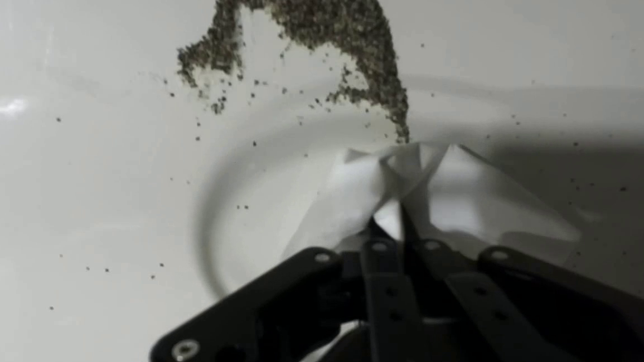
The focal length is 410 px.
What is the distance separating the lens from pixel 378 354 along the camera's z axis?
0.076 meters

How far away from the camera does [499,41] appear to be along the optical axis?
0.541ft

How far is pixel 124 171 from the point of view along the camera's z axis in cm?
15.6

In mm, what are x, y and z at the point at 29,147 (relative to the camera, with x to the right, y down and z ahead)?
(-109, -13, 150)

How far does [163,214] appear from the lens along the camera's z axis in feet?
0.530

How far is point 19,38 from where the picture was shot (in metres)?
0.142

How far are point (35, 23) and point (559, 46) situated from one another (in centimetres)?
19.9

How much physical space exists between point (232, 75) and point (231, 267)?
0.256 feet

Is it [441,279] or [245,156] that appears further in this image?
[245,156]

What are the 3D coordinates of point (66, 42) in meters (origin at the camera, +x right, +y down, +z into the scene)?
(-0.091, -0.050, 0.144)

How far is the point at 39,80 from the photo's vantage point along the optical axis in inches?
5.72

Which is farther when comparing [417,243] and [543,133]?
[543,133]

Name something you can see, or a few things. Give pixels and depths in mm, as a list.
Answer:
- washing machine [90, 211]: 158 mm
- crumpled white napkin [469, 200]: 147 mm

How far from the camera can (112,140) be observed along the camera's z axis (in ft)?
0.502

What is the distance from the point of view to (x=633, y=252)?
0.194 metres

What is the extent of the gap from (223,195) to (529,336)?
0.384ft

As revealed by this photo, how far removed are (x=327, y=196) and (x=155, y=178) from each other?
68 mm

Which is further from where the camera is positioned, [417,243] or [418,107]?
[418,107]
